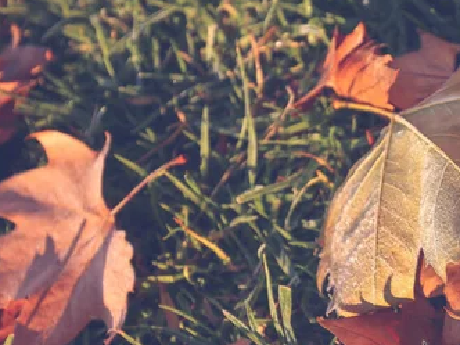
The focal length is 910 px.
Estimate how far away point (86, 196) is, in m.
0.408
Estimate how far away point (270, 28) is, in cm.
44.0
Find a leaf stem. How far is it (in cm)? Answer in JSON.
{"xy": [147, 182], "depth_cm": 42.1}
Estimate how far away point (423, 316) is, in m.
0.363
